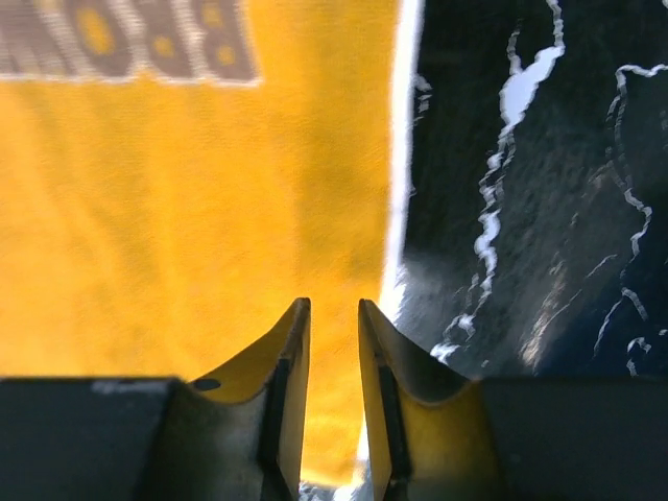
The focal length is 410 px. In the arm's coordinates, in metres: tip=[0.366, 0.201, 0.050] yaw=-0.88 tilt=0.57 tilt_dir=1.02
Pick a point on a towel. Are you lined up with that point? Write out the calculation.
Towel: at (205, 151)
Spot straight below the gripper: (349, 275)
Gap right in the image ~ -0.059 m
Gap up in the image ~ 0.053 m
Image right, in the arm's axes = (cos(yaw), sin(yaw)) = (cos(-0.88), sin(-0.88)) = (0.637, -0.771)
Image up, in the arm's axes = (-sin(yaw), cos(yaw)) = (0.771, 0.637)
Move = gap right * image right + gap up * image up = -0.059 * (0.637, -0.771) + 0.053 * (0.771, 0.637) = (0.003, 0.079) m
Target = tip + move = (0.366, 0.201) + (0.003, 0.079) = (0.369, 0.280) m
Length of the move = sqrt(0.003**2 + 0.079**2) = 0.079 m
Lined up (within 0.02 m)? 0.079 >= 0.02, so no
